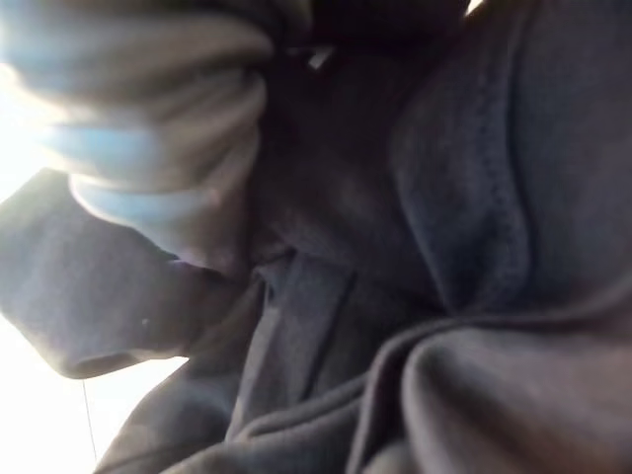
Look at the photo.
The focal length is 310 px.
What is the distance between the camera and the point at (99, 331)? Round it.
The camera is 3 in from the point at (99, 331).
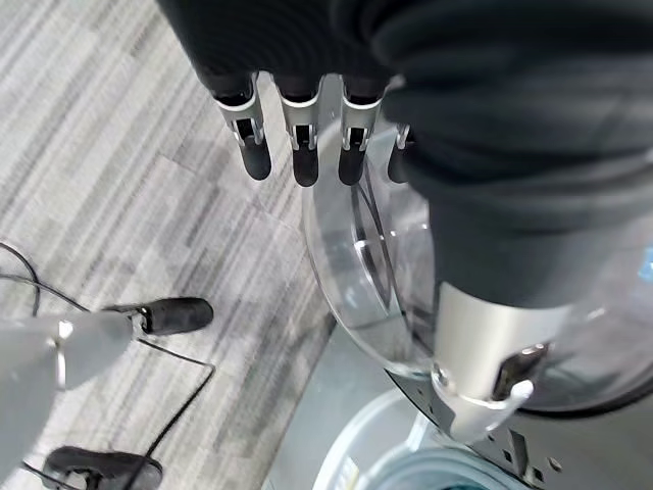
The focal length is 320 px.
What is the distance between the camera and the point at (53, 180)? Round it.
The camera is 20 in from the point at (53, 180).
